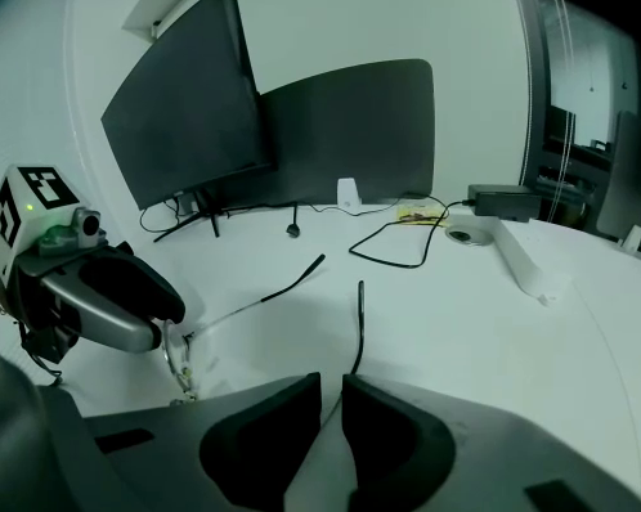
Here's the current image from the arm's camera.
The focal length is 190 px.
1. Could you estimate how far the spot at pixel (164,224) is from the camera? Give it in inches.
24.5 in
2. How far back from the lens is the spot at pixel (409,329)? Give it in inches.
5.1 in
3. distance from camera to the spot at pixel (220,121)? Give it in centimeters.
30.7 cm
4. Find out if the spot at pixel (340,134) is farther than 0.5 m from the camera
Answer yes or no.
no
